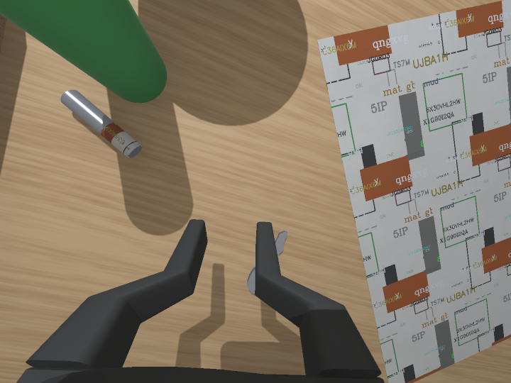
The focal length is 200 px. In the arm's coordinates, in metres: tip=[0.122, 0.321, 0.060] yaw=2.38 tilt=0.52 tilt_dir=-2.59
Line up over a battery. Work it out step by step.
Battery: at (101, 123)
Where the gripper would land: (229, 213)
Error right in the image ≈ -0.072 m
Error up in the image ≈ 0.053 m
Image right, in the arm's axes = (cos(yaw), sin(yaw)) = (cos(2.38), sin(2.38)) = (-0.724, 0.690)
Image up, in the arm's axes = (-sin(yaw), cos(yaw)) = (-0.690, -0.724)
Move = error right · image right + error up · image up = -0.072 · (-0.724, 0.690) + 0.053 · (-0.690, -0.724) = (0.016, -0.088) m
Goal = tip + move = (0.122, 0.321) + (0.016, -0.088) = (0.138, 0.233) m
Distance to move = √(0.016² + (-0.088)²) = 0.089 m
Lined up before moving (within 0.02 m)? 0.089 ≥ 0.02, so no
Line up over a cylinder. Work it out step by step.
Cylinder: at (96, 42)
Where the gripper would land: (229, 213)
Error right in the image ≈ -0.048 m
Error up in the image ≈ 0.072 m
Image right, in the arm's axes = (cos(yaw), sin(yaw)) = (cos(2.38), sin(2.38)) = (-0.724, 0.690)
Image up, in the arm's axes = (-sin(yaw), cos(yaw)) = (-0.690, -0.724)
Move = error right · image right + error up · image up = -0.048 · (-0.724, 0.690) + 0.072 · (-0.690, -0.724) = (-0.015, -0.085) m
Goal = tip + move = (0.122, 0.321) + (-0.015, -0.085) = (0.107, 0.236) m
Distance to move = √((-0.015)² + (-0.085)²) = 0.086 m
Lined up before moving (within 0.02 m)? 0.086 ≥ 0.02, so no
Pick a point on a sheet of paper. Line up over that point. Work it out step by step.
Sheet of paper: at (429, 179)
Where the gripper would land: (229, 213)
Error right in the image ≈ 0.159 m
Error up in the image ≈ 0.029 m
Image right, in the arm's axes = (cos(yaw), sin(yaw)) = (cos(2.38), sin(2.38)) = (-0.724, 0.690)
Image up, in the arm's axes = (-sin(yaw), cos(yaw)) = (-0.690, -0.724)
Move = error right · image right + error up · image up = 0.159 · (-0.724, 0.690) + 0.029 · (-0.690, -0.724) = (-0.135, 0.089) m
Goal = tip + move = (0.122, 0.321) + (-0.135, 0.089) = (-0.013, 0.410) m
Distance to move = √((-0.135)² + 0.089²) = 0.162 m
Lined up before moving (within 0.02 m)? 0.162 ≥ 0.02, so no
